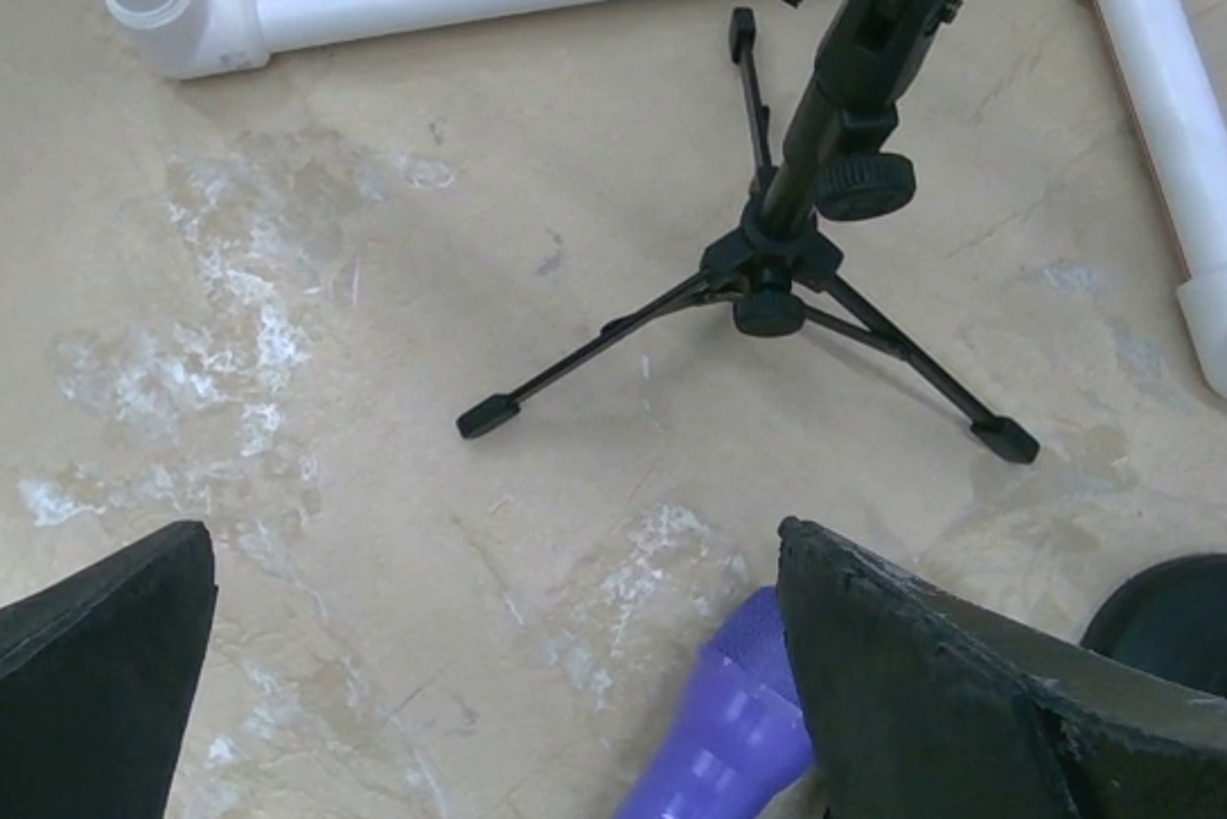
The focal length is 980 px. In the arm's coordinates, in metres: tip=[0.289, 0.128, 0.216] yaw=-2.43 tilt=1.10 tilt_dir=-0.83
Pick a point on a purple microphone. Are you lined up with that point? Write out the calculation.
Purple microphone: pixel (738, 752)
Where the gripper would land, going straight down: (529, 608)
Error right in the picture ≈ 0.064 m
Error up in the picture ≈ -0.044 m
Picture right, in the arm's axes = (cos(yaw), sin(yaw)) = (cos(-2.43), sin(-2.43)) = (-0.757, -0.653)
Picture up, in the arm's axes = (-sin(yaw), cos(yaw)) = (0.653, -0.757)
Move = error right * picture right + error up * picture up = 0.064 * (-0.757, -0.653) + (-0.044) * (0.653, -0.757) = (-0.077, -0.008) m
Goal = tip + move = (0.289, 0.128) + (-0.077, -0.008) = (0.212, 0.120) m
Distance to move = sqrt((-0.077)^2 + (-0.008)^2) = 0.077 m
Lined up (within 0.02 m)? 0.077 >= 0.02, so no
